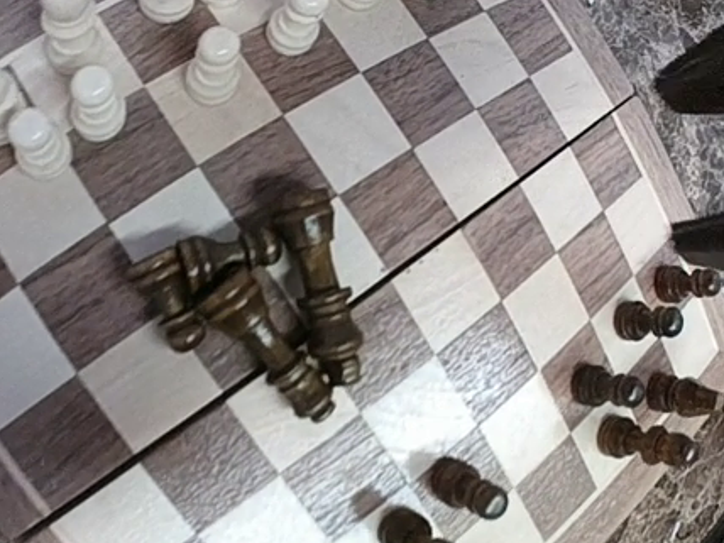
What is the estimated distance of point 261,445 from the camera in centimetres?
16.1

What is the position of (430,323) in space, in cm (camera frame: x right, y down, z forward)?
(2.2, 1.6, 18.3)

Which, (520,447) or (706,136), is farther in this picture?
(706,136)

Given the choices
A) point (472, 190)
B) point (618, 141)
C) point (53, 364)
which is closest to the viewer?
point (53, 364)

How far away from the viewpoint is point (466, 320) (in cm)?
18.7

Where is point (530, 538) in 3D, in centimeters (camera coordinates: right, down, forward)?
(6.4, 9.7, 19.4)

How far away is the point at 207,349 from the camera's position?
15.7 cm

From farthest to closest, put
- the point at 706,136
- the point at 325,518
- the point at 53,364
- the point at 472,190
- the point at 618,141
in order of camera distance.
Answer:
the point at 706,136
the point at 618,141
the point at 472,190
the point at 325,518
the point at 53,364

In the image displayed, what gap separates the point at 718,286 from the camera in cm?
20.0

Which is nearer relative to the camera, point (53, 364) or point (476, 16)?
point (53, 364)

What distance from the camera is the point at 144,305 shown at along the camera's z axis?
0.15m

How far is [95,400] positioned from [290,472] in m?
0.06

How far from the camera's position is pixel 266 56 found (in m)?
0.17

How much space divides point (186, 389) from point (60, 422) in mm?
38

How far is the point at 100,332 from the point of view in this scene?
147 mm

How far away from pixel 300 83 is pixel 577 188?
0.359ft

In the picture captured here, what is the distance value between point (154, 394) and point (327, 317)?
53mm

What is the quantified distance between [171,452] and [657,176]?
21.6 cm

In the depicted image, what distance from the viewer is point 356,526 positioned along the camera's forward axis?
6.69 inches

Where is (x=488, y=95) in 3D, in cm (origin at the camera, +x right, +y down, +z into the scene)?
(4.5, -6.2, 19.8)

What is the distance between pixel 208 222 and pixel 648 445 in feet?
0.55

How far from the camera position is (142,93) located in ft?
0.51
